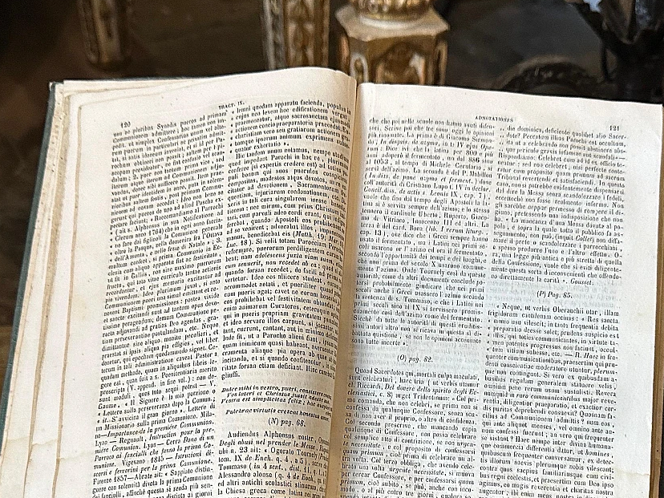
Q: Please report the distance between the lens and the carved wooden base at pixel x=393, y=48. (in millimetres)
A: 836 mm, roughly.
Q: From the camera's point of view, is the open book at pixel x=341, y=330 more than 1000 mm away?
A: No
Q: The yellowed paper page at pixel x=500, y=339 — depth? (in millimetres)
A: Somewhere near 579 mm.
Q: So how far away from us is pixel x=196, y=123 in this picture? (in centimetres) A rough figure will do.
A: Close to 60 cm.
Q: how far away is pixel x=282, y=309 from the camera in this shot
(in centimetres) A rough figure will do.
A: 56 cm or so.
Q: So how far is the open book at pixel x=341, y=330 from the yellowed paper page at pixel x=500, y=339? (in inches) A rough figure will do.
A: I get 3 in.
